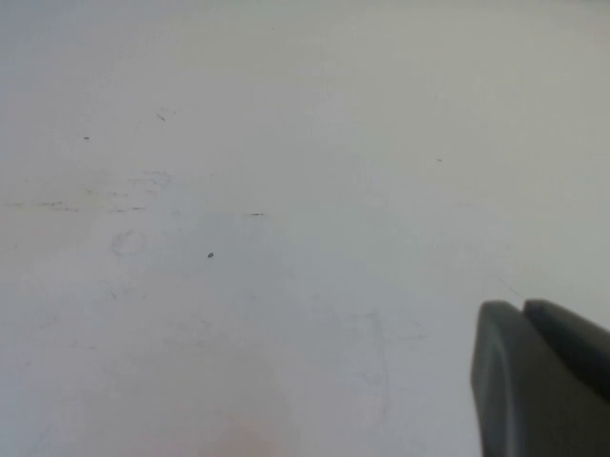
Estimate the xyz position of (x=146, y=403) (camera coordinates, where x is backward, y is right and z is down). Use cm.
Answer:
(-26.8, -7.0, 7.8)

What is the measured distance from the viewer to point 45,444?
25.2cm

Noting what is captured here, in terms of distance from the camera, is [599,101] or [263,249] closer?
[263,249]

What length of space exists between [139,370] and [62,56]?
375 millimetres

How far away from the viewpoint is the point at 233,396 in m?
0.271

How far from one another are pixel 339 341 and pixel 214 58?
0.339 meters

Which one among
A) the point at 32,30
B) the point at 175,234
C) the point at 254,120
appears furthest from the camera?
the point at 32,30

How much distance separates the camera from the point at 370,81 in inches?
19.92

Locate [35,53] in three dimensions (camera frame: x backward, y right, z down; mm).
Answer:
(-547, -246, -171)

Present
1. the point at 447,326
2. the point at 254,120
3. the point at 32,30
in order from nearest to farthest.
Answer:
1. the point at 447,326
2. the point at 254,120
3. the point at 32,30

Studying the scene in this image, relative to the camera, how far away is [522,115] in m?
0.462

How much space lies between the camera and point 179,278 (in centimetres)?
33.6

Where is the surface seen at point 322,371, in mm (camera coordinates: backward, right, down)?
(-282, 12, 67)

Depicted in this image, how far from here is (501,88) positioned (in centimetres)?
49.3

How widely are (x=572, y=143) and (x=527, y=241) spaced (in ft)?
0.408

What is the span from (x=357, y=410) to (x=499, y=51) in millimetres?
405

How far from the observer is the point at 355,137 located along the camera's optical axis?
445 mm

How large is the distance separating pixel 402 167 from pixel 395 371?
181mm

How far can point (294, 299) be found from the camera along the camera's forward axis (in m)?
0.322

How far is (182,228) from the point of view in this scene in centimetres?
37.1

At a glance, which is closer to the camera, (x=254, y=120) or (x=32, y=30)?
(x=254, y=120)

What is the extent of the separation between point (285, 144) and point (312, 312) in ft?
0.558
